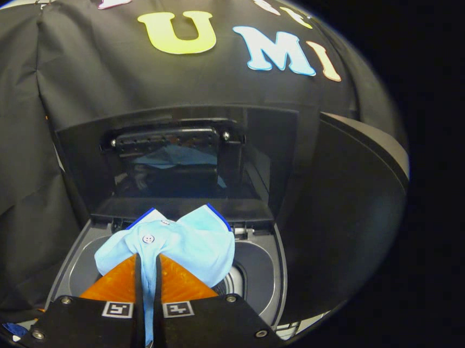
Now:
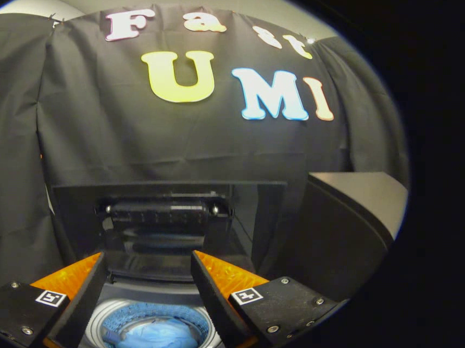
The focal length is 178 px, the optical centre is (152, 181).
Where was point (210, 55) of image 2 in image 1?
[208, 14]
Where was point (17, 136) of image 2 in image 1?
[20, 103]
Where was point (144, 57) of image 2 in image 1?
[140, 18]
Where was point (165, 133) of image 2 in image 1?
[170, 83]
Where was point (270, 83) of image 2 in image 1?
[273, 41]
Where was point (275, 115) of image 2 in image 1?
[282, 68]
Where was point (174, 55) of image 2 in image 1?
[171, 15]
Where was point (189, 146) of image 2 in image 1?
[196, 95]
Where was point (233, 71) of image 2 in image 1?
[234, 28]
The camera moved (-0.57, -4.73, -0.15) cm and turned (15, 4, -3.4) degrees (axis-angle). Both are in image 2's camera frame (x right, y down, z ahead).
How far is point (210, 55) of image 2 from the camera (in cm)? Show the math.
Match in image 1: (208, 14)
Lens distortion: too large to triangulate
Depth by eye ≈ 58.2 cm
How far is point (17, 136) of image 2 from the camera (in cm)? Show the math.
Match in image 1: (20, 103)
Lens distortion: too large to triangulate
Depth by eye ≈ 51.4 cm
